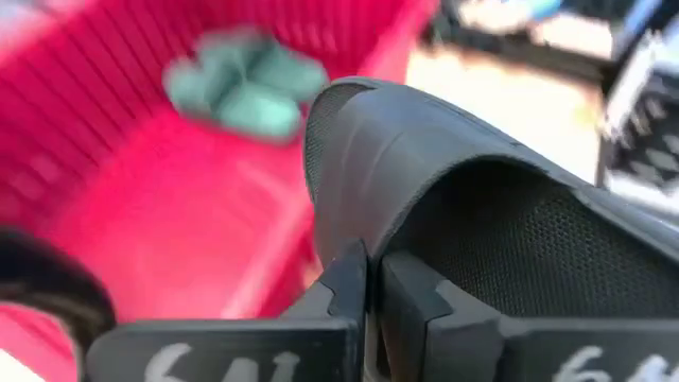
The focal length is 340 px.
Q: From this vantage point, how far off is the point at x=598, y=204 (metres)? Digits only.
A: 0.107
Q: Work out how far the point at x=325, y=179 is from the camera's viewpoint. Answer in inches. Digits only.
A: 5.9
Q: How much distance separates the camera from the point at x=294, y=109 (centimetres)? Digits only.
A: 55.8
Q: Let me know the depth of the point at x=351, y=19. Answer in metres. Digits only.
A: 0.551
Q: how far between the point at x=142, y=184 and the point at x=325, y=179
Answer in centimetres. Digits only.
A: 48.0
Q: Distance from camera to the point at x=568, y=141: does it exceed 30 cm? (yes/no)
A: Yes
